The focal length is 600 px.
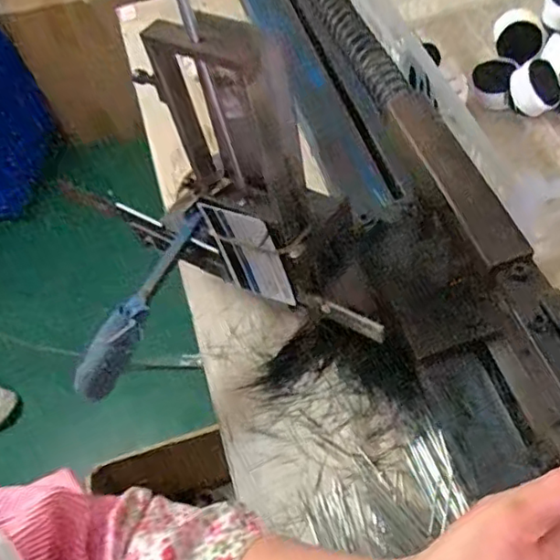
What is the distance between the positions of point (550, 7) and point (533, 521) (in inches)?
25.08

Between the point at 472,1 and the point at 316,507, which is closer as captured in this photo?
the point at 316,507

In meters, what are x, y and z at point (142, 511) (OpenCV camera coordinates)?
(-0.073, 0.124, 0.324)

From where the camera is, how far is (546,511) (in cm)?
22.8

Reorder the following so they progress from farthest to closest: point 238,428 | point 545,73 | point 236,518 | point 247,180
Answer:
point 545,73
point 238,428
point 247,180
point 236,518

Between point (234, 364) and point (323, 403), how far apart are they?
3.38 inches

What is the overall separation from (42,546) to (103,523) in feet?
0.094

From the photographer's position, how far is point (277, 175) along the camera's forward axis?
15.24 inches

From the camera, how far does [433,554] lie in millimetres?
235

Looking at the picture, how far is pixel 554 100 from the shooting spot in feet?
1.948

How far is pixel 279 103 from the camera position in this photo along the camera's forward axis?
348 mm

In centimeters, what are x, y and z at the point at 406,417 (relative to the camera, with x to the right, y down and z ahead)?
(9.9, 10.7, 45.4)

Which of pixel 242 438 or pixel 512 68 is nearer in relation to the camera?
pixel 242 438

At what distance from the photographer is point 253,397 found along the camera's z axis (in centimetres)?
49.5

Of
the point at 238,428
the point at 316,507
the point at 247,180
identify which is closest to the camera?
the point at 247,180

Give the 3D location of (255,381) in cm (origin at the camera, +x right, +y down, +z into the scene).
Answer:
(-1.9, 8.6, 50.4)

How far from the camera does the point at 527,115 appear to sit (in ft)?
1.973

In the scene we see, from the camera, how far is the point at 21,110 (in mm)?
1118

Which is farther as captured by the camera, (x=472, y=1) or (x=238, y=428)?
(x=472, y=1)

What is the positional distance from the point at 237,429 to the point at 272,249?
0.541 feet

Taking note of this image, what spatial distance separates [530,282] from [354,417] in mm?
190

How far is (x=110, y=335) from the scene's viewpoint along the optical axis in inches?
17.48

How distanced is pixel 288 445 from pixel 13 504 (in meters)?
0.210
